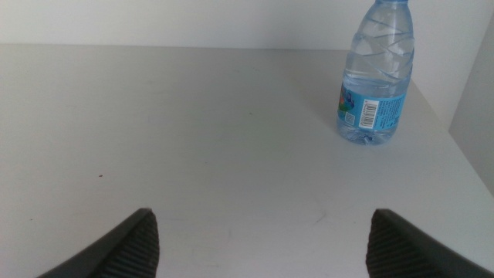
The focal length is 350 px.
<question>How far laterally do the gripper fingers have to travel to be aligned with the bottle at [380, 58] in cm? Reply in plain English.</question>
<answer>Measured sideways from the fingers, the position of the bottle at [380, 58] is 11.7cm to the right.</answer>
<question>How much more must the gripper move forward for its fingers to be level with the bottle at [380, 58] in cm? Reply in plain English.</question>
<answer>The approach depth from the fingertips to the bottle at [380, 58] is about 23.4cm.</answer>
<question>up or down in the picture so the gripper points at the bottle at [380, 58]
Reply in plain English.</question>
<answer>For pointing at the bottle at [380, 58], the required shift in the wrist image is up.</answer>
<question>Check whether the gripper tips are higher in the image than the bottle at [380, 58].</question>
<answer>No.</answer>
